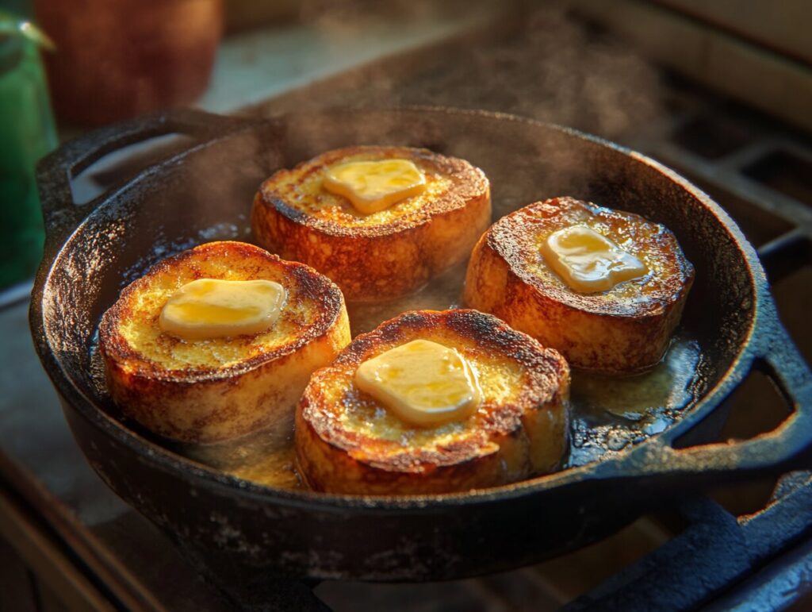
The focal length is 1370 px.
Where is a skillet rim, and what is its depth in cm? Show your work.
Pixel: (411, 504)
Endpoints: (53, 379), (764, 333)
Size in the image = √((764 - 53)² + (379 - 333)²) = 712 px
Actual size ≈ 24.0 cm
Depth = focal length · actual size / size in the image = 1370 · 24.0 / 712 = 46.2 cm
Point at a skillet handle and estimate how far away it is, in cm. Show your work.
Pixel: (103, 146)
Endpoints: (41, 202), (247, 119)
Size in the image = √((247 - 41)² + (202 - 119)²) = 222 px
Actual size ≈ 10.1 cm
Depth = focal length · actual size / size in the image = 1370 · 10.1 / 222 = 62.3 cm
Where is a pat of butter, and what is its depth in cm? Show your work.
Pixel: (222, 308)
Endpoints: (158, 317), (283, 300)
Size in the image = √((283 - 158)² + (317 - 300)²) = 126 px
Actual size ≈ 5.0 cm
Depth = focal length · actual size / size in the image = 1370 · 5.0 / 126 = 54.4 cm
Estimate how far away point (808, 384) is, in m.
0.476
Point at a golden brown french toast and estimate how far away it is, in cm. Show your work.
Pixel: (442, 448)
Endpoints: (296, 439), (568, 390)
Size in the image = √((568 - 296)² + (439 - 390)²) = 276 px
Actual size ≈ 10.1 cm
Depth = focal length · actual size / size in the image = 1370 · 10.1 / 276 = 50.1 cm
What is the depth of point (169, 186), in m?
0.635
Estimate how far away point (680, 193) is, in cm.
60.0
